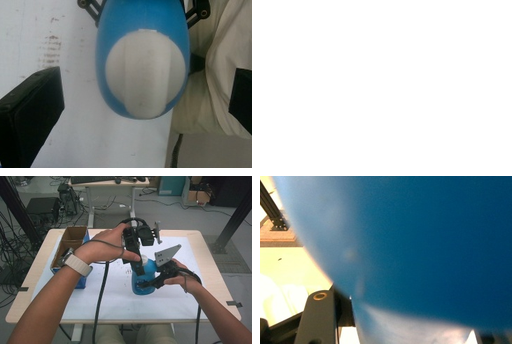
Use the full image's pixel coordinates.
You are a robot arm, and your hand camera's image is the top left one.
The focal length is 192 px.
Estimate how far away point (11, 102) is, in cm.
7.2
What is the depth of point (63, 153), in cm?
36.9
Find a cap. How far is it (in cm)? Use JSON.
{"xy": [144, 75], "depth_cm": 6.3}
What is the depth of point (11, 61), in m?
0.362
